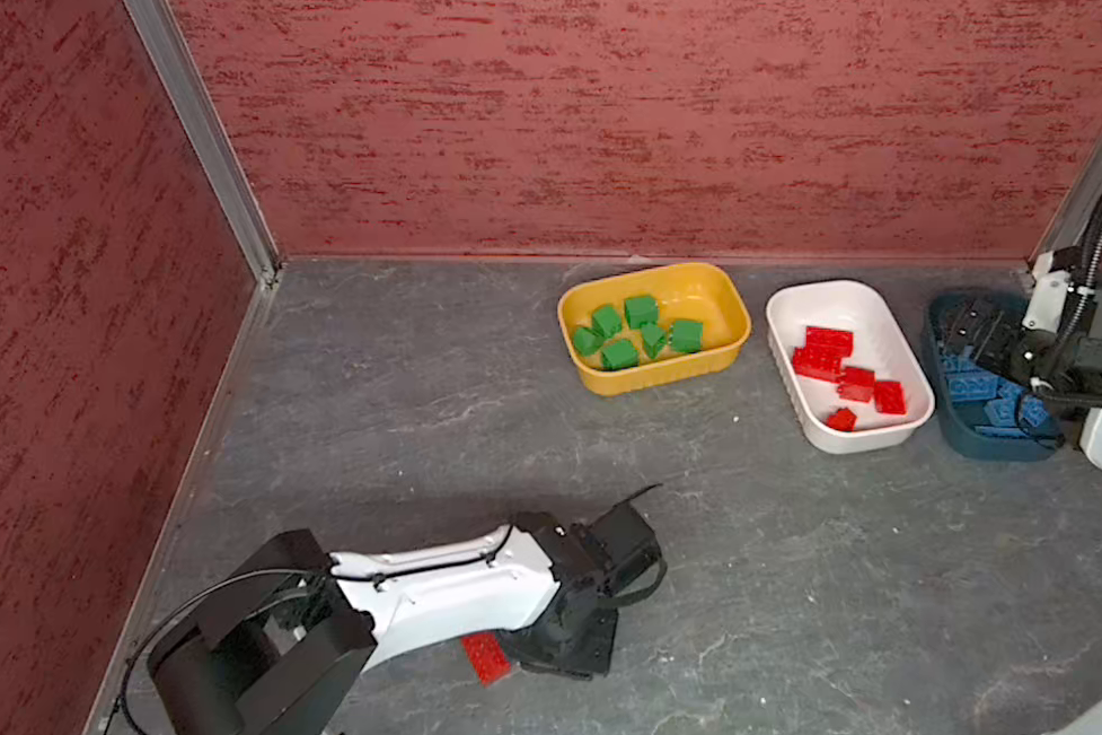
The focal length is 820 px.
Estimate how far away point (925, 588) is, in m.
0.924
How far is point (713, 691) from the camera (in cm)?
85.2
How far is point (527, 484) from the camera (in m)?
1.014
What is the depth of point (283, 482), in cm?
100.8
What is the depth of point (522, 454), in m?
1.030
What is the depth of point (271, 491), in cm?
99.9
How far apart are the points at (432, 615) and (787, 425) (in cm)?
63.5
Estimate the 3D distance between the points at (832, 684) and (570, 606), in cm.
36.9
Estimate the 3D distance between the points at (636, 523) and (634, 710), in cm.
24.4
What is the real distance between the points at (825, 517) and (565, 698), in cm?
36.4
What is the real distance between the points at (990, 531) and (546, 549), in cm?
59.8
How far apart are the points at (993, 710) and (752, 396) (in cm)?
44.5
